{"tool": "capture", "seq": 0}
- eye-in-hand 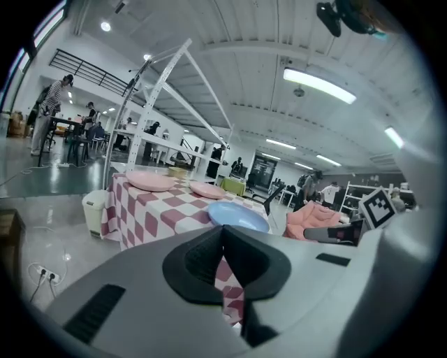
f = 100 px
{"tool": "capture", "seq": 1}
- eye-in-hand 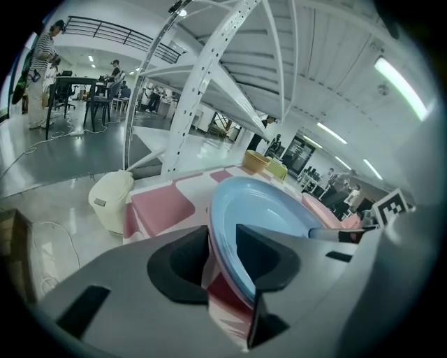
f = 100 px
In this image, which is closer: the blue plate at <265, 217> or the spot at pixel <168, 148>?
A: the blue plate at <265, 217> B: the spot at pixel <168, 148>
A
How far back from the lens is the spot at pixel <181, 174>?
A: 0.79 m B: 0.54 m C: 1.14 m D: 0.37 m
D
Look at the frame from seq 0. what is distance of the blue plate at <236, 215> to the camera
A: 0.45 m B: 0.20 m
A
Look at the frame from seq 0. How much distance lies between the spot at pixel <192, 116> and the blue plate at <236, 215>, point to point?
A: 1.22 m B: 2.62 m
A
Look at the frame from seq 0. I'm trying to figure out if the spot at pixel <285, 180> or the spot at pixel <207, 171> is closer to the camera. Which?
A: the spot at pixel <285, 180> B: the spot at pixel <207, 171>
B
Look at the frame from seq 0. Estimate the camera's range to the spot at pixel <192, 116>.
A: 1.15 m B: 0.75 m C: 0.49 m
A
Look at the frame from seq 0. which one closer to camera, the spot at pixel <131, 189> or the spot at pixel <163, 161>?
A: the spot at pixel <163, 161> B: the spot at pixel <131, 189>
B
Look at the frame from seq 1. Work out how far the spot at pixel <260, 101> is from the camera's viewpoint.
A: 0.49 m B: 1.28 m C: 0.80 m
B
